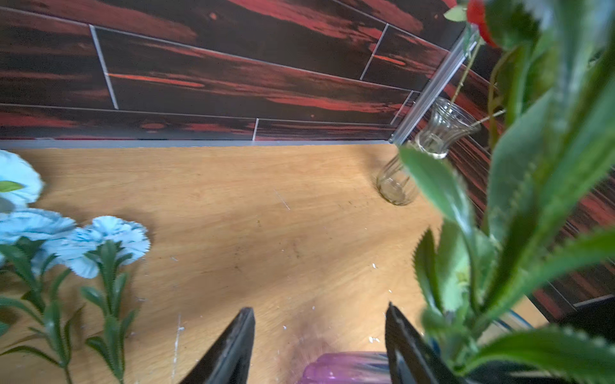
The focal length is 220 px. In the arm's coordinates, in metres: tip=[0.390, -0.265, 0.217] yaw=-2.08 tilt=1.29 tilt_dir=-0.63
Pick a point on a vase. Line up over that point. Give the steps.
Vase: at (451, 124)
Where the gripper would land: (245, 382)
Offset right in the image ≈ 0.274 m
Offset up in the image ≈ 0.341 m
Image right, in the arm's axes = (cos(yaw), sin(yaw)) = (cos(-2.08), sin(-2.08)) = (-0.487, -0.873)
Image up, in the arm's axes = (-sin(yaw), cos(yaw)) = (0.873, -0.487)
Move = offset right × image right + offset up × image up = 0.274 × (-0.487, -0.873) + 0.341 × (0.873, -0.487) = (0.164, -0.405) m
Target = tip + move = (0.390, -0.265) + (0.164, -0.405) = (0.554, -0.670) m
Distance to move = √(0.164² + (-0.405)²) = 0.437 m
Already lined up (within 0.02 m)? 0.437 ≥ 0.02, so no
